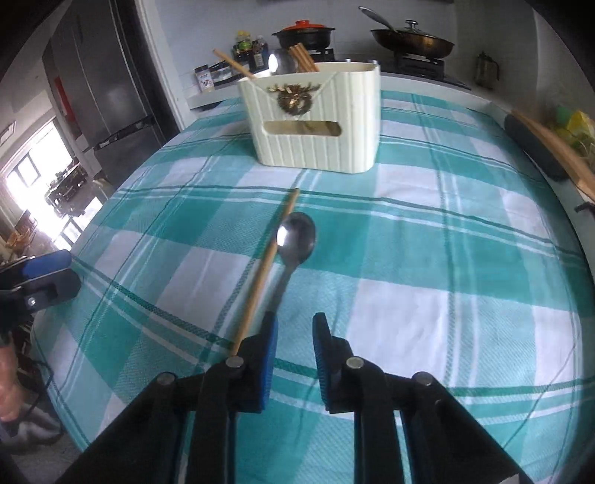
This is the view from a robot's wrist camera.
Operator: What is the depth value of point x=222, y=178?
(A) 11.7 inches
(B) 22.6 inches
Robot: A
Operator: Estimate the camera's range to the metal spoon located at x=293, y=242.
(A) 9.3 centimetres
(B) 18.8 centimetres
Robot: B
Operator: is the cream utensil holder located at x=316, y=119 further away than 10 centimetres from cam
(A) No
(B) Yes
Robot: B
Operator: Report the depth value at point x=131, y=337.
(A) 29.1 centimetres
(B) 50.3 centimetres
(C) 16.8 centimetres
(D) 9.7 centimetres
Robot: C
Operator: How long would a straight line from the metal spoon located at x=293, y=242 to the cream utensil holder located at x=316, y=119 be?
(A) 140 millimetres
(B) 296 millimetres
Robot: A
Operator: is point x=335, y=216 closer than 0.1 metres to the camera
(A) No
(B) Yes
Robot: A
